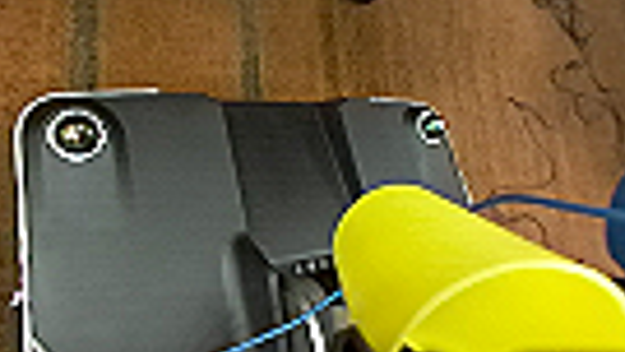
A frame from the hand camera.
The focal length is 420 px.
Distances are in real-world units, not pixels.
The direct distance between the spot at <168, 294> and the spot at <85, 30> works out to 53.9 centimetres.
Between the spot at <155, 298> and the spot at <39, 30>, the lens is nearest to the spot at <155, 298>.
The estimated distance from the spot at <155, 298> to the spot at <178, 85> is 48.5 centimetres.
